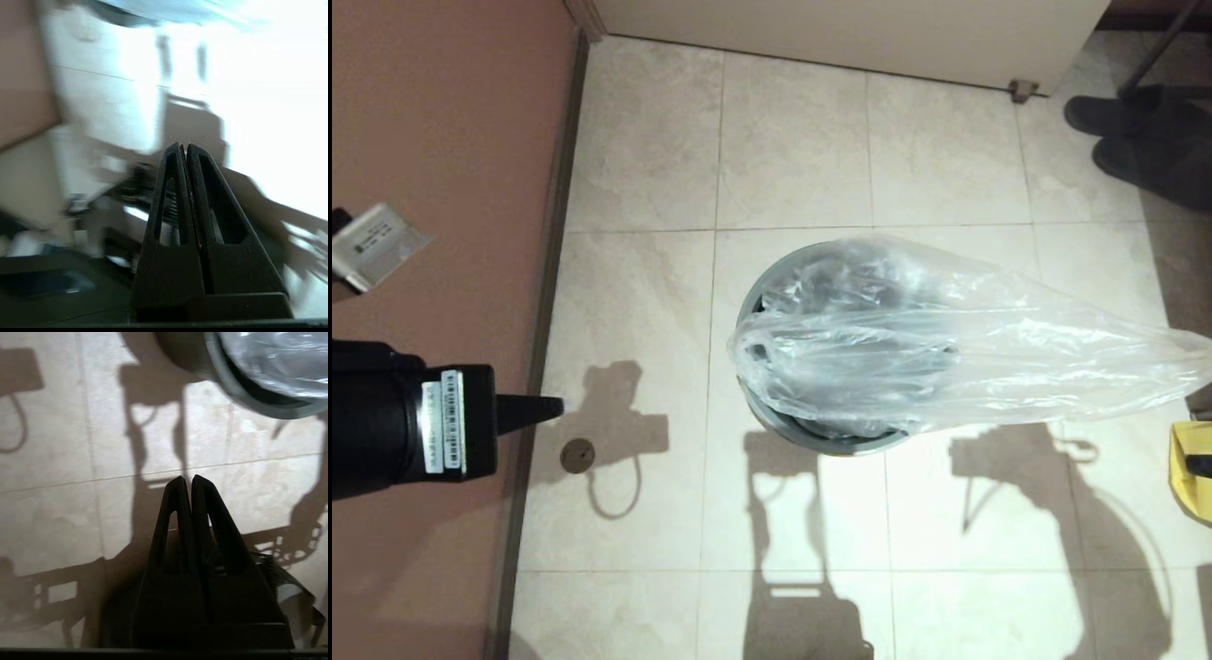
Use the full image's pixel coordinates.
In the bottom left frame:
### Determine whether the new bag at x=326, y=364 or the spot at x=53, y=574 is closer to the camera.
new bag at x=326, y=364

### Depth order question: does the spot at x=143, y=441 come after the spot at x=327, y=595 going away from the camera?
No

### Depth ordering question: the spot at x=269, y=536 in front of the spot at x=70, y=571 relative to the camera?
No

